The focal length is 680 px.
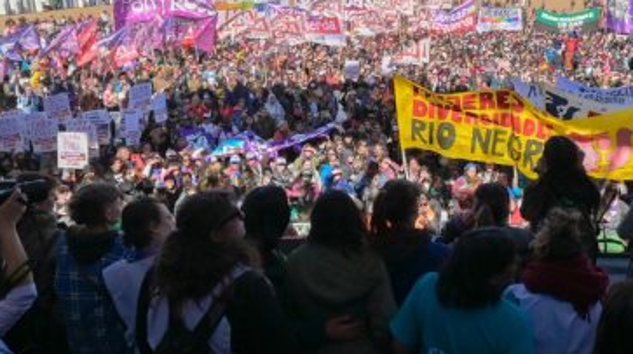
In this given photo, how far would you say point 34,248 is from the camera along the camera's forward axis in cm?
295

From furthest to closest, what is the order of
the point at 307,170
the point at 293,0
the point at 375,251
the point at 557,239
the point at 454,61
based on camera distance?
the point at 293,0 → the point at 454,61 → the point at 307,170 → the point at 375,251 → the point at 557,239

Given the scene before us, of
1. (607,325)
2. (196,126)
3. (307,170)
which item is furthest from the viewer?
(196,126)

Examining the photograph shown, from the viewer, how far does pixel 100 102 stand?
15328 mm

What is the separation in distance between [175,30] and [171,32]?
0.28 meters

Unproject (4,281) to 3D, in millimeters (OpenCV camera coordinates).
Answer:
(-928, 305, 2254)

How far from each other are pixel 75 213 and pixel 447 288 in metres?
1.44

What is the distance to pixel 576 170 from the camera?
3.12 meters

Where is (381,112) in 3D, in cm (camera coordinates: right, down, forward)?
(134, -133, 1379)

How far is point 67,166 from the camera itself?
31.6 ft

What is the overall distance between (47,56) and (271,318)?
63.6 feet

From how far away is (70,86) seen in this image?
17.8 m

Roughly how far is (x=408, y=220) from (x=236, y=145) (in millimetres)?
8596

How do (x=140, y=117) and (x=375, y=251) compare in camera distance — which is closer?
(x=375, y=251)

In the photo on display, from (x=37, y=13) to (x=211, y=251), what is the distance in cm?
5536

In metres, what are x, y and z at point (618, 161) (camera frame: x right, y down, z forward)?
(3.19, -0.15, 6.84)

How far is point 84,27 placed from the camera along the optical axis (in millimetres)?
17125

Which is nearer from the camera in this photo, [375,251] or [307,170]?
[375,251]

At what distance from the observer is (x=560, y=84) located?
10.2 m

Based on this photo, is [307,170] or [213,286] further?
[307,170]

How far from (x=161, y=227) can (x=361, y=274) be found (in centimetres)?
80

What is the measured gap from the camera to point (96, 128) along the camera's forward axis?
34.6 feet

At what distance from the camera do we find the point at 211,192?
2.28 metres
